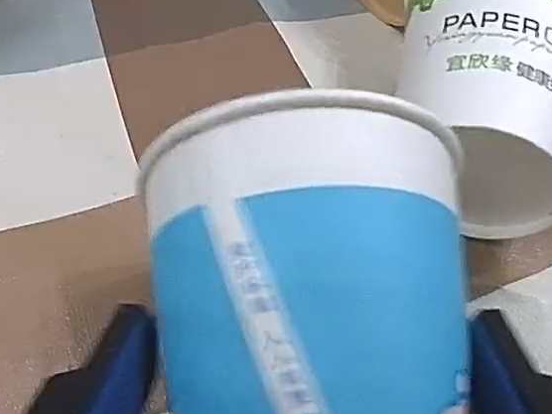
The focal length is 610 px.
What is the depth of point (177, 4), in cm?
23.7
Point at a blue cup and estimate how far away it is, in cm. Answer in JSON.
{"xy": [305, 246], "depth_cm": 9.7}
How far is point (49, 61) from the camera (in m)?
0.206
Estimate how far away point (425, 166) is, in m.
0.111
